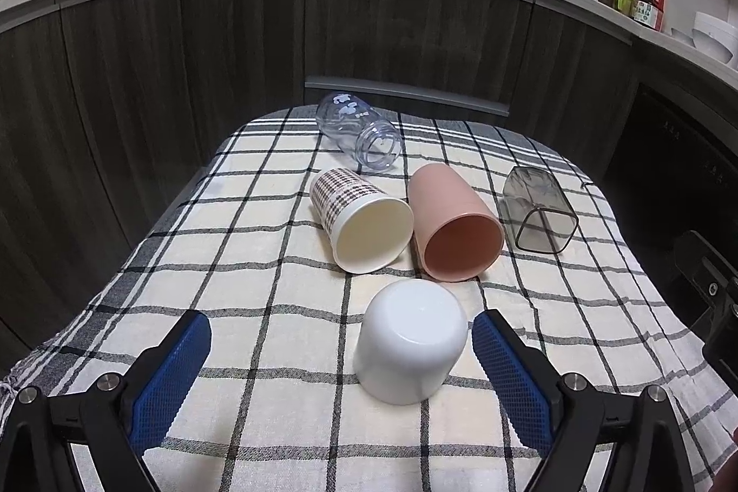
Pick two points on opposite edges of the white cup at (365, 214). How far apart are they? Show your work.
Actual size ≈ 6.6 cm
Opposite edges: (325, 230), (402, 200)
Size in pixels = √((402 − 325)² + (230 − 200)²) = 83 px
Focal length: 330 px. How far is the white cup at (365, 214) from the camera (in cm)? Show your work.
Depth = focal length × actual size / size in pixels = 330 × 6.6 / 83 = 26.2 cm
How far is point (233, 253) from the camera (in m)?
0.297
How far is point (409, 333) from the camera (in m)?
0.170
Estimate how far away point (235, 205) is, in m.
0.351
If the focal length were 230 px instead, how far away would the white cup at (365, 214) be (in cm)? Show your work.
Depth = focal length × actual size / size in pixels = 230 × 6.6 / 83 = 18.3 cm
